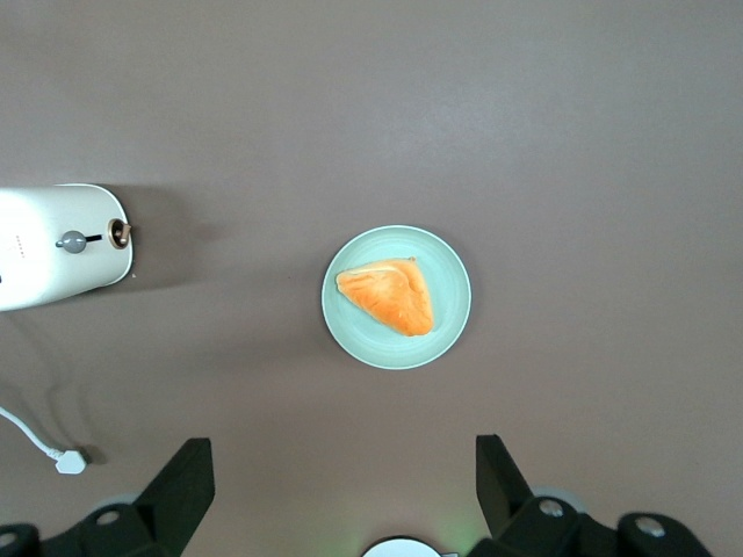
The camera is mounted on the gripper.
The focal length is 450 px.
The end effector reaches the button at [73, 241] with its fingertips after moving 311mm to the left, 52mm up and 320mm forward.
